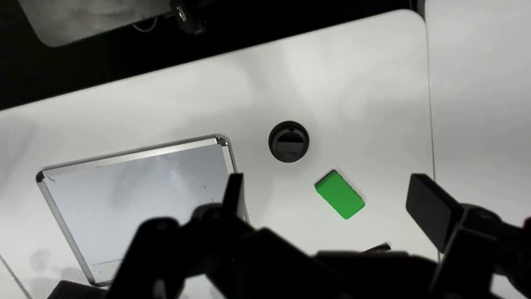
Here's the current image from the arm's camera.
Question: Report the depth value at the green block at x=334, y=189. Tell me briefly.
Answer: About 0.615 m from the camera.

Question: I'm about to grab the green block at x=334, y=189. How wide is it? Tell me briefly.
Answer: About 0.055 m, judging by the image.

